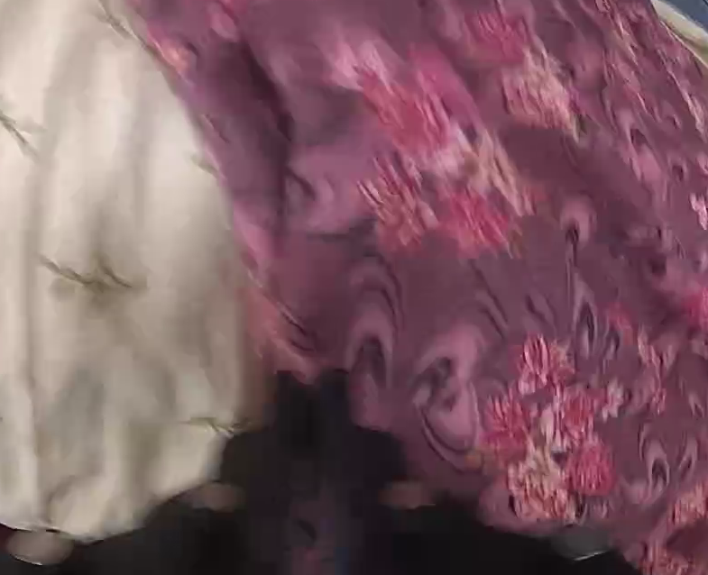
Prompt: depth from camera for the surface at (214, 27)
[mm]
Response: approximately 140 mm

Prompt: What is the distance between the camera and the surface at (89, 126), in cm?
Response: approximately 12.6 cm

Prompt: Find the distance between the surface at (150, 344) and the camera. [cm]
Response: approximately 13.4 cm

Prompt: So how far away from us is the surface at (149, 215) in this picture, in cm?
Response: approximately 13.3 cm

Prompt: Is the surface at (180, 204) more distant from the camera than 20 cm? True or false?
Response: false

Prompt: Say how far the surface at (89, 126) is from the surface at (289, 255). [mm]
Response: approximately 62 mm

